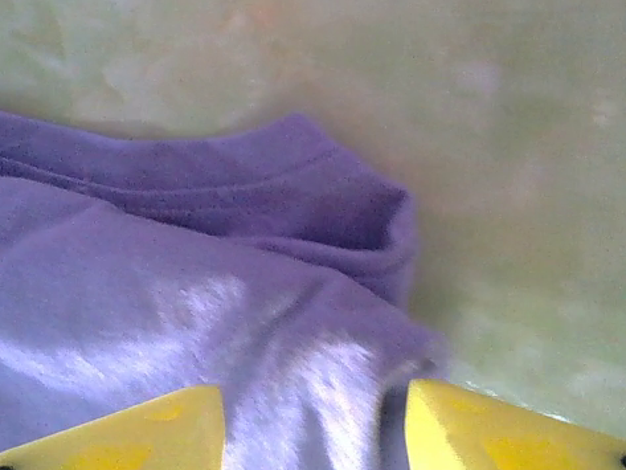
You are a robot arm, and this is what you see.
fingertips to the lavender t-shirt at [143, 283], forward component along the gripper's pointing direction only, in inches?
1.1 in
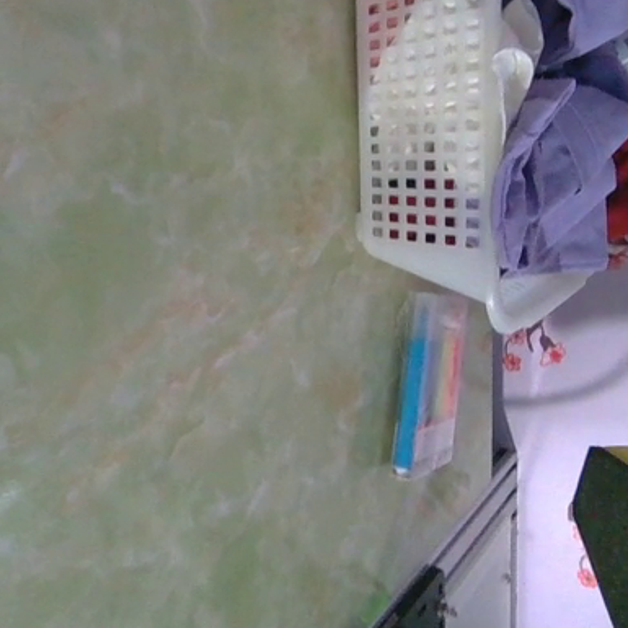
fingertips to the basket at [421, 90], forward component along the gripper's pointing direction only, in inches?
11.4 in
